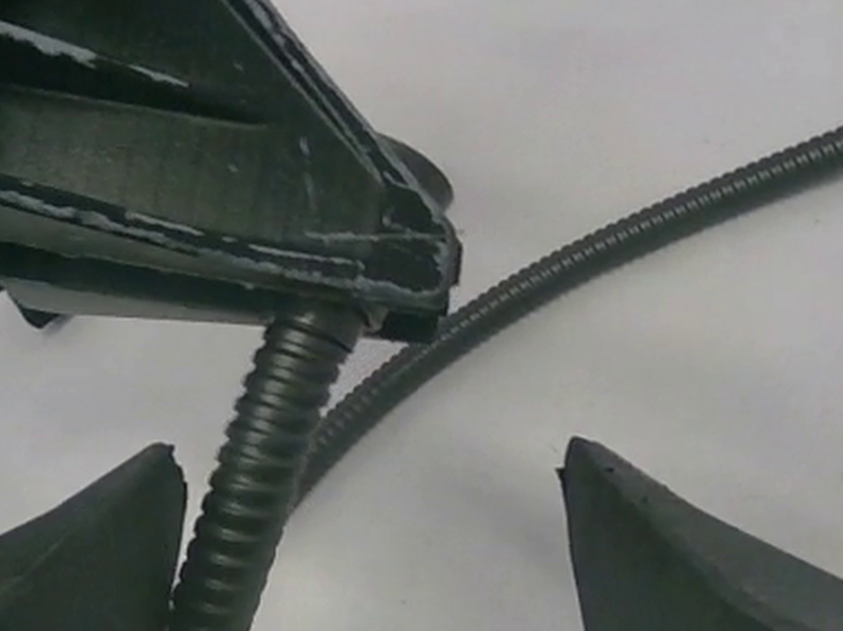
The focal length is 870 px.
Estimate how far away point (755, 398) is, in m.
0.250
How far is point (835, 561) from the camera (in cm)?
21.7
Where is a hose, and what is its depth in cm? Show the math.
Pixel: (310, 338)
Edges: (180, 577), (256, 603)
Size in pixels = √((256 - 180)² + (603 - 577)²) = 80 px
True size ≈ 1.1 cm
Distance from the camera = focal length × true size / size in pixels = 870 × 1.1 / 80 = 12.0 cm
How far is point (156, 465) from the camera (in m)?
0.132
